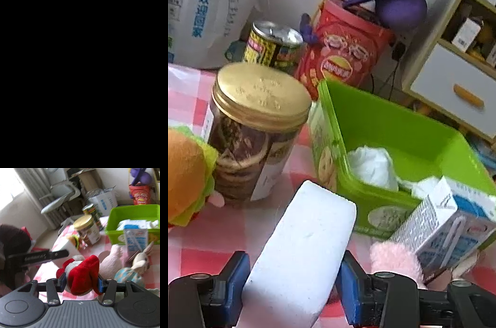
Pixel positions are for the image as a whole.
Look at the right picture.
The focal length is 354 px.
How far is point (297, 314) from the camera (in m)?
0.120
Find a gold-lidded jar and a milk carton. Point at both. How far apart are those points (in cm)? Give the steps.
Gold-lidded jar: pixel (258, 139), depth ≈ 27.3 cm
Milk carton: pixel (451, 229), depth ≈ 28.1 cm
Gap across the image ≈ 18.0 cm
Depth gap = 28.1 - 27.3 = 0.8 cm
Total distance = √(gap across the image² + depth gap²) = √(18.0² + 0.8²) = 18.0 cm
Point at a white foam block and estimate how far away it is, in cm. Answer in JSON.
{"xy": [300, 253], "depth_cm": 13.4}
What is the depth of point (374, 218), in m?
0.339
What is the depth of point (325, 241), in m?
0.141
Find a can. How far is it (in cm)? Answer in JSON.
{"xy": [272, 45], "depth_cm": 32.2}
